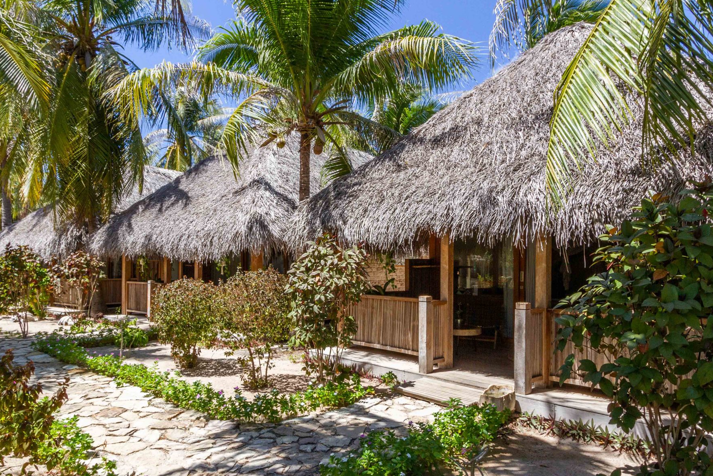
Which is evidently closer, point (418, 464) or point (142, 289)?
point (418, 464)

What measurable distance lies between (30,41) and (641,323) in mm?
8810

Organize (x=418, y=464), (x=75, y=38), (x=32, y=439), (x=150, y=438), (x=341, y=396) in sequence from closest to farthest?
(x=32, y=439) < (x=418, y=464) < (x=150, y=438) < (x=341, y=396) < (x=75, y=38)

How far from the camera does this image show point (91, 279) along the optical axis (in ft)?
36.5

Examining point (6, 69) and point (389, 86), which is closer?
point (6, 69)

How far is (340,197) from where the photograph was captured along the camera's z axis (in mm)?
7933

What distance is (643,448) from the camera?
4.30 metres

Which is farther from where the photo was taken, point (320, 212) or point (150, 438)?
point (320, 212)

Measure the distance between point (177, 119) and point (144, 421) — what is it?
9761mm

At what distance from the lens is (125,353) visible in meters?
8.60

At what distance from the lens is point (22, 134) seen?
12.0 metres

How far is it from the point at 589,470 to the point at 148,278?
557 inches

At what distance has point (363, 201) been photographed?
738 centimetres

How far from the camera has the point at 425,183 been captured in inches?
270

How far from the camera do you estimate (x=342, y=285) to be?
6106 mm

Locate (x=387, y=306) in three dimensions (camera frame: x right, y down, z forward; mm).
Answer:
(469, 1043, 7326)

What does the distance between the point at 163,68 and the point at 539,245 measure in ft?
22.6

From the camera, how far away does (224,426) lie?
4.98 m

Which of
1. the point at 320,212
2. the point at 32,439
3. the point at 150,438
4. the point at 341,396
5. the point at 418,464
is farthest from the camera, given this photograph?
the point at 320,212

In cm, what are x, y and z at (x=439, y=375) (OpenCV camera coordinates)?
(109, 181, 637)

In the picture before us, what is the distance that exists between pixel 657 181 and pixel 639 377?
249 centimetres

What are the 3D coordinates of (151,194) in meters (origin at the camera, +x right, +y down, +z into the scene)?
(-5.94, -1.24, 14.06)

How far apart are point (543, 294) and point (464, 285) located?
379 centimetres
